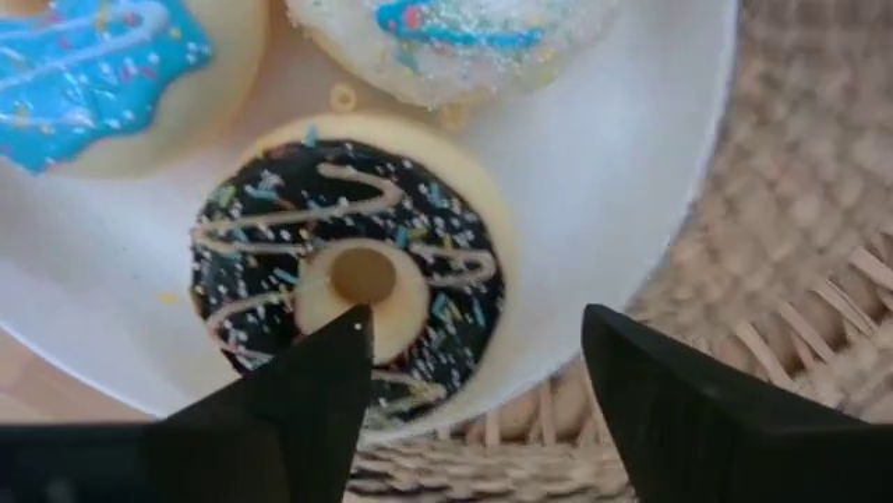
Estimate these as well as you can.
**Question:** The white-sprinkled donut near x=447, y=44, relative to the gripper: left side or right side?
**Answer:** Left

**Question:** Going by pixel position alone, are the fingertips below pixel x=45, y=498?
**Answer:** No

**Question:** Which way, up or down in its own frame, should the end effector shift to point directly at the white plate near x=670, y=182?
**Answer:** Up

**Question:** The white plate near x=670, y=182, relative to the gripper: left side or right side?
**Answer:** Right

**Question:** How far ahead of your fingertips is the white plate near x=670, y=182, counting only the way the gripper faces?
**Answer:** Roughly 25 mm

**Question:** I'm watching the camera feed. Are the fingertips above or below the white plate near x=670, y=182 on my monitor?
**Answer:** Below

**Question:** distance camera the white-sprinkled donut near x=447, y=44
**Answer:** Roughly 91 mm

